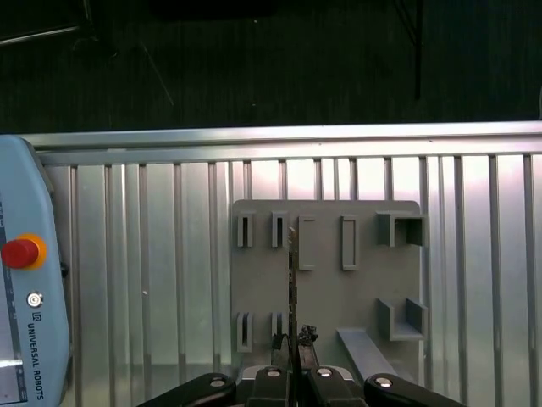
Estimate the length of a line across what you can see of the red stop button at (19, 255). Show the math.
True size ≈ 2.8 cm
Edge pixels: (19, 239), (19, 268)
Size in pixels = 268 − 239 = 29 px
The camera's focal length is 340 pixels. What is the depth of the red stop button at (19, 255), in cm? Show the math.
Distance = focal length × true size / size in pixels = 340 × 2.8 / 29 = 32.8 cm
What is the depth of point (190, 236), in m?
0.378
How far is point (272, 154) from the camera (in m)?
0.378
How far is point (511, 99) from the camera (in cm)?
114.9
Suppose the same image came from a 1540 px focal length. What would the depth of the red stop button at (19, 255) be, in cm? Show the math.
Distance = focal length × true size / size in pixels = 1540 × 2.8 / 29 = 148.7 cm
